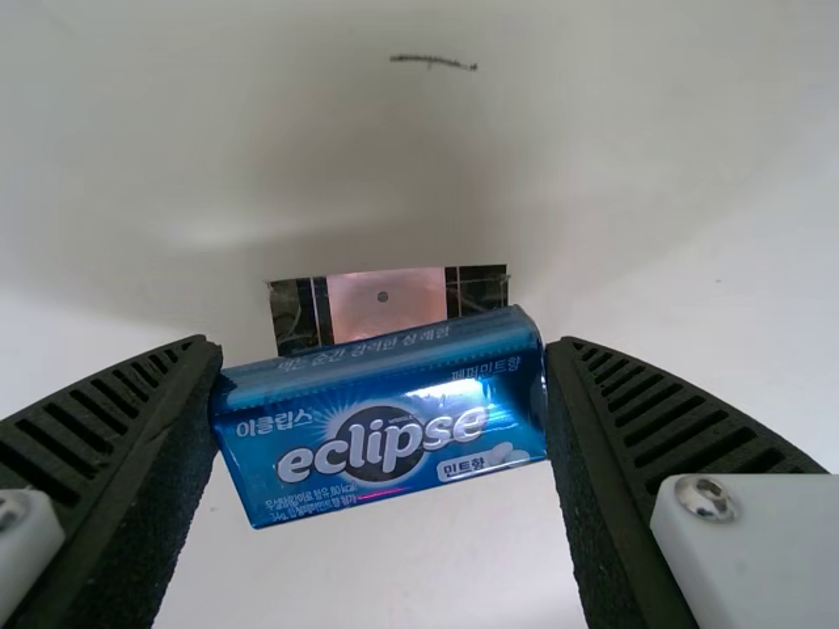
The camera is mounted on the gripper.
Query: Estimate the blue box's real width, not how big it looks in the image. Give it in centimeters. Digits only.
Result: 3.7
Query: how long is the thing, the blue box
Give it in centimeters. Digits only.
Result: 7.4
